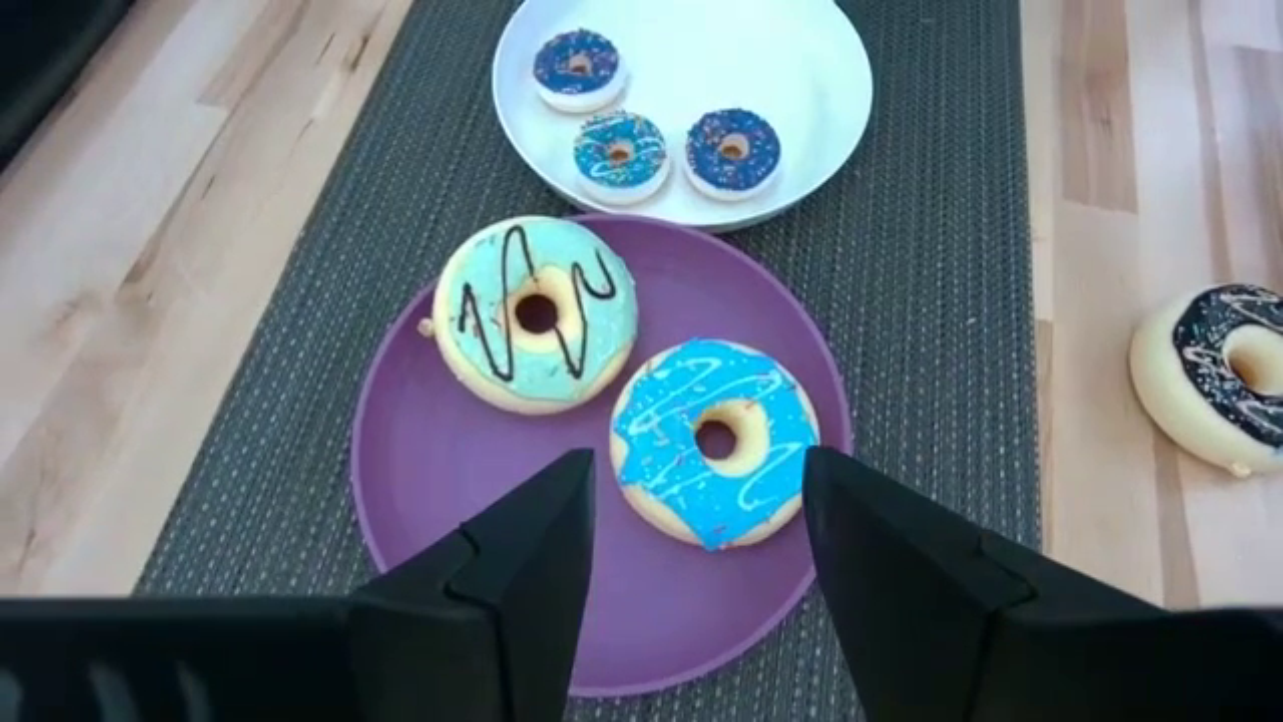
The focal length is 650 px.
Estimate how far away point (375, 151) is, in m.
0.340
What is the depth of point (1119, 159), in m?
0.346
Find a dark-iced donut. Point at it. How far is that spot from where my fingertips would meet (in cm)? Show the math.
Where the fingertips would meet: pixel (706, 481), depth ≈ 11.0 cm
Dark-iced donut: pixel (1225, 376), depth ≈ 26.5 cm
Forward = object depth - fingertip depth = 26.5 - 11.0 = 15.5 cm
Right of the fingertips ≈ 22.9 cm
Down from the fingertips ≈ -1.6 cm
Distance = √(forward² + right² + down²) = √(15.5² + 22.9² + (-1.6)²) = 27.7 cm
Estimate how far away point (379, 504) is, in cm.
25.0
